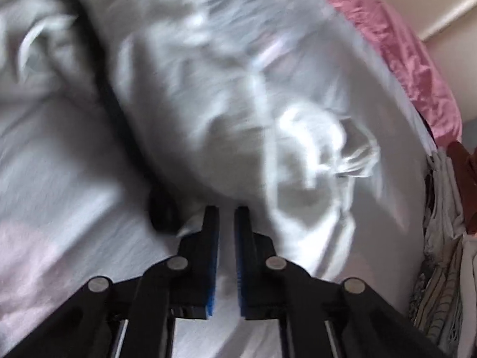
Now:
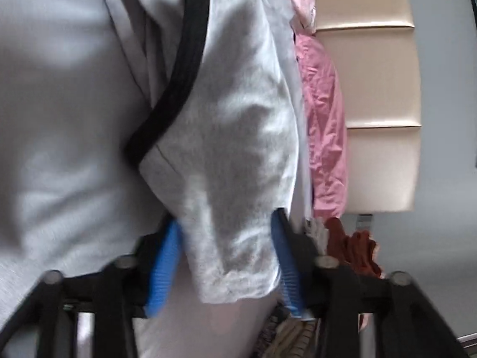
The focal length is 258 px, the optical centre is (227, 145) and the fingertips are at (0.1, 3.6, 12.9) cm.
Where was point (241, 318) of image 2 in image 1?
[377, 273]
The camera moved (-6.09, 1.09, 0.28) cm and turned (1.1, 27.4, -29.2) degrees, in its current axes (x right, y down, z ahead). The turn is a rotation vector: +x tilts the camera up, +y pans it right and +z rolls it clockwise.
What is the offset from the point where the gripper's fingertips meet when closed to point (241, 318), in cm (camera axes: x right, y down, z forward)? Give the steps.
In image 1: (377, 273)
Lens distortion: too large to triangulate
Depth ≈ 24.8 cm
Right of the camera ≈ 1.5 cm
Down from the camera ≈ 19.9 cm
From the fingertips = (right, down, depth) - fingertips = (1.5, 19.9, 24.8) - (0.1, 3.6, 12.9) = (1.4, 16.3, 11.9) cm
Is that point where the fingertips would close? no
